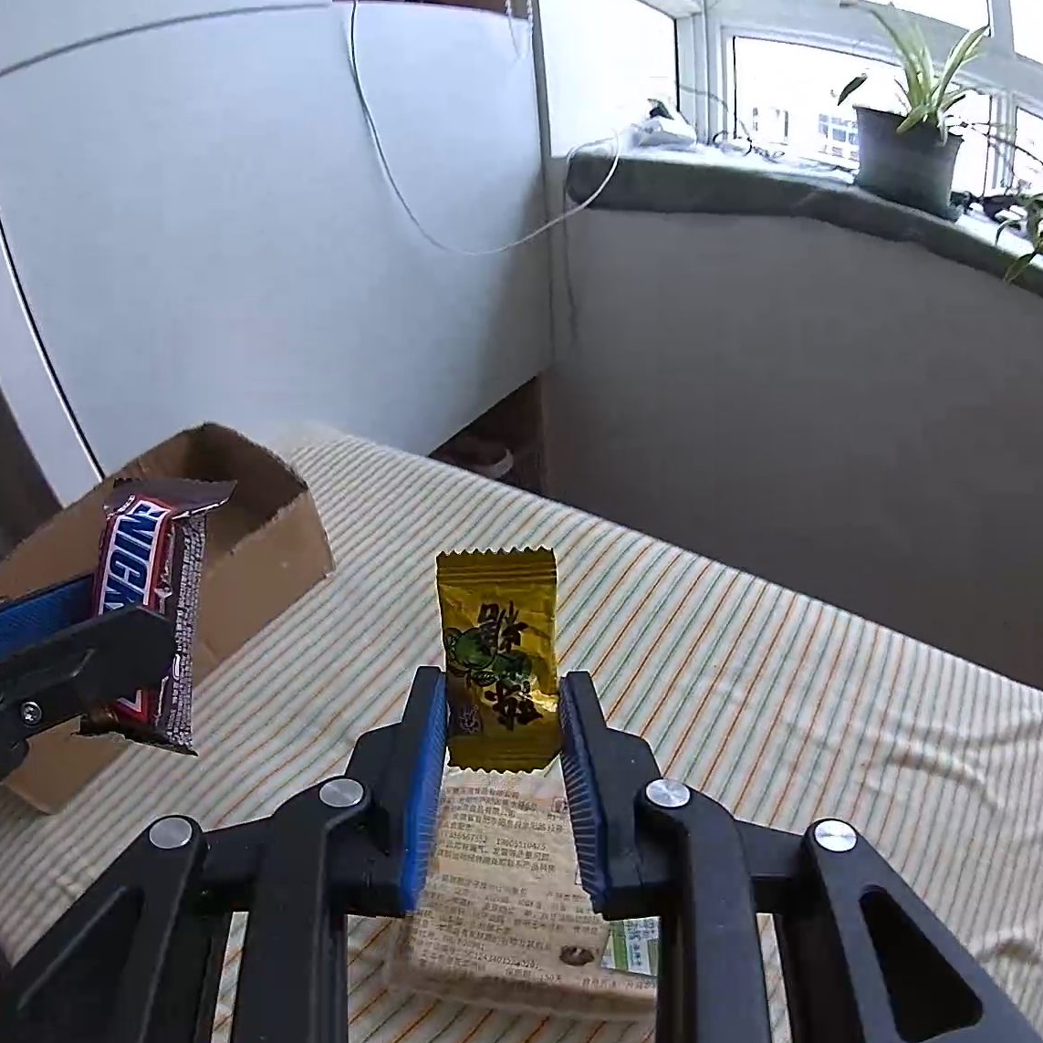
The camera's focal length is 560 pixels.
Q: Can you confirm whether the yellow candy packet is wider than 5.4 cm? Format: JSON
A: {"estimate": false}
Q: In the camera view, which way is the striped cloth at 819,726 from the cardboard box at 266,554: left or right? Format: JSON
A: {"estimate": "right"}
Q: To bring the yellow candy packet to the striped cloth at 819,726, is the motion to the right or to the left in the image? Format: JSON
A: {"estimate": "right"}
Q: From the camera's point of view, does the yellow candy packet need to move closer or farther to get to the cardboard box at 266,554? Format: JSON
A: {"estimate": "farther"}
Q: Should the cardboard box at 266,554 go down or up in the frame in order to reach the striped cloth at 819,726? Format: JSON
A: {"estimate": "down"}
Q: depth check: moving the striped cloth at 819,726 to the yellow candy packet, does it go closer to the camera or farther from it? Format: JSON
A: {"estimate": "closer"}
